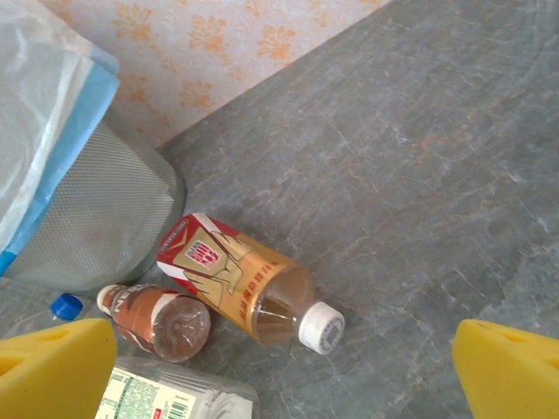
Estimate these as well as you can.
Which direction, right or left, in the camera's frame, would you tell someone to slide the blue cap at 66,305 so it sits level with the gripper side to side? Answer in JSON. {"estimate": "right"}
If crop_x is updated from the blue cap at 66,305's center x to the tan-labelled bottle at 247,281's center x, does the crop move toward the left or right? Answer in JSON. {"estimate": "right"}
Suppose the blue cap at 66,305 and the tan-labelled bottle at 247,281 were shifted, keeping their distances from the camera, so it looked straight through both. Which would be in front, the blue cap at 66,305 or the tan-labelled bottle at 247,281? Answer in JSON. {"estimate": "the tan-labelled bottle"}
